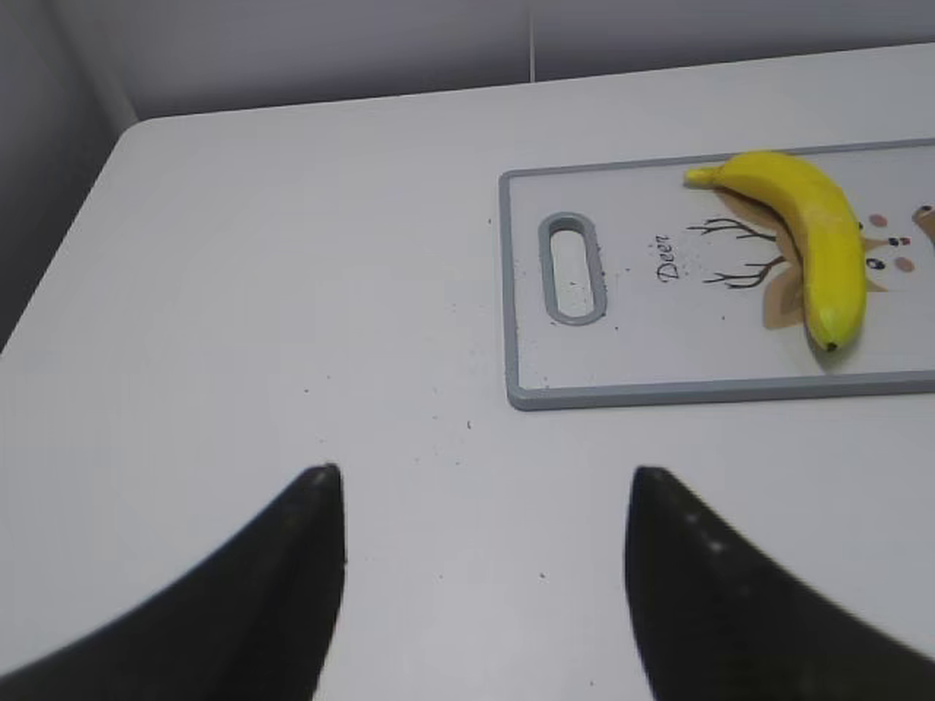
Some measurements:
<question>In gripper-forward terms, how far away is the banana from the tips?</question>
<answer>about 35.8 cm</answer>
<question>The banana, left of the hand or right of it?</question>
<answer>right</answer>
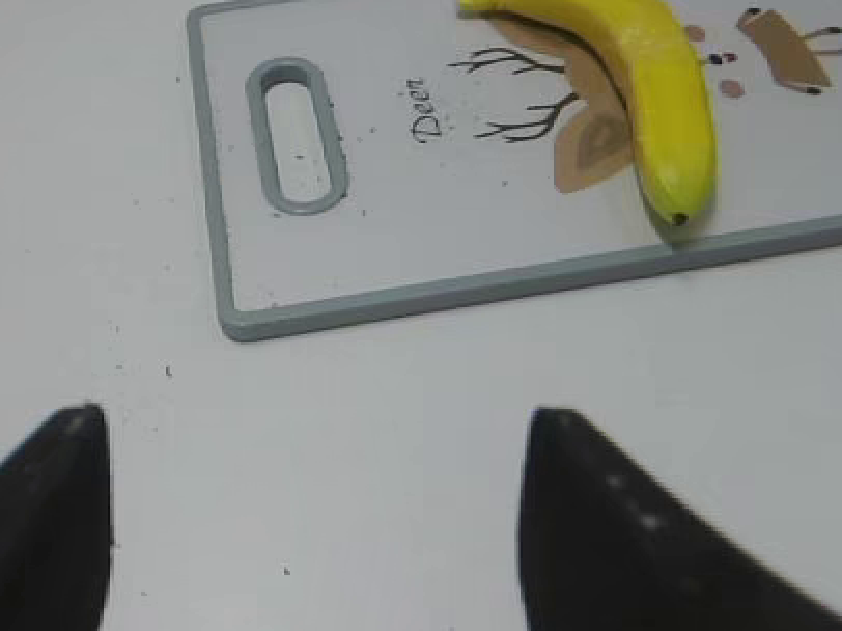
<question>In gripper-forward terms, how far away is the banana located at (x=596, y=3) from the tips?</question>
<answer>about 40.3 cm</answer>
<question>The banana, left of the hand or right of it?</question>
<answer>right</answer>
